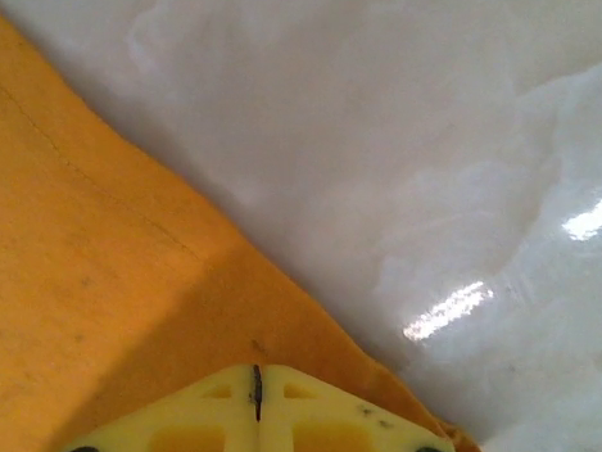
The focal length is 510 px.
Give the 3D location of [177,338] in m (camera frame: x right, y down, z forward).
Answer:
(-0.032, 0.029, 0.129)

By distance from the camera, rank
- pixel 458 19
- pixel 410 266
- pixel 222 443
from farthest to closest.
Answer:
pixel 410 266
pixel 458 19
pixel 222 443

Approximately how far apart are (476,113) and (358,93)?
0.081ft

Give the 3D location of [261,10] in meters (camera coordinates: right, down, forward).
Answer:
(-0.008, -0.044, 0.100)

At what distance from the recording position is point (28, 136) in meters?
0.112

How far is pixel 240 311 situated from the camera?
0.406ft

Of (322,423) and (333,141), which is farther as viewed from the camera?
(333,141)

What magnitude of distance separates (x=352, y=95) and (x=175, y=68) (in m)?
0.038

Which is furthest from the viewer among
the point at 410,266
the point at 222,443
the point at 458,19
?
the point at 410,266

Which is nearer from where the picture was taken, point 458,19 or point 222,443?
point 222,443

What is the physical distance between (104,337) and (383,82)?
95 millimetres

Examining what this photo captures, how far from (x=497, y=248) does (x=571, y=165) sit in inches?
0.92

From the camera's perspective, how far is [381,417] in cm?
7.3

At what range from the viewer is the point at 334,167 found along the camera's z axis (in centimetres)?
11.2

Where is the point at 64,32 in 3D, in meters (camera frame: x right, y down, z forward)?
(-0.051, -0.042, 0.103)

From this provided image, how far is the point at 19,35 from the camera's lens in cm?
10.2

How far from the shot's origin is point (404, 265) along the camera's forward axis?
0.121 metres

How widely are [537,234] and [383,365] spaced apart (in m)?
0.047

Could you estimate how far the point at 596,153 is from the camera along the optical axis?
0.357 feet

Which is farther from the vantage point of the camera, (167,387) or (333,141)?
(167,387)

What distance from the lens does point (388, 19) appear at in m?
0.100

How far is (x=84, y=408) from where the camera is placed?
142 millimetres
